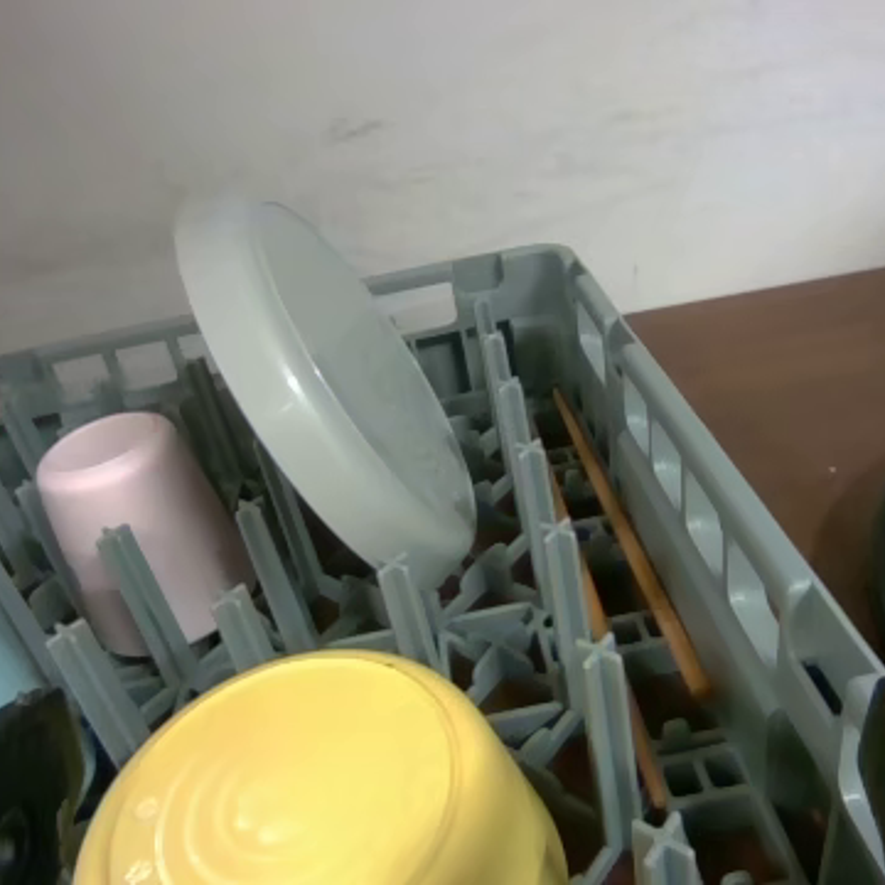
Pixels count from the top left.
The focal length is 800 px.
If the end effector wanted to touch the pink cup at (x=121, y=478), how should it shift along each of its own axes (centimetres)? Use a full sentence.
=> In the end effector's own frame, reaching the pink cup at (x=121, y=478) takes a move of 13.3 centimetres left, 7.2 centimetres down and 19.3 centimetres forward.
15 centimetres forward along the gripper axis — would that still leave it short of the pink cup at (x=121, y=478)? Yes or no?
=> yes
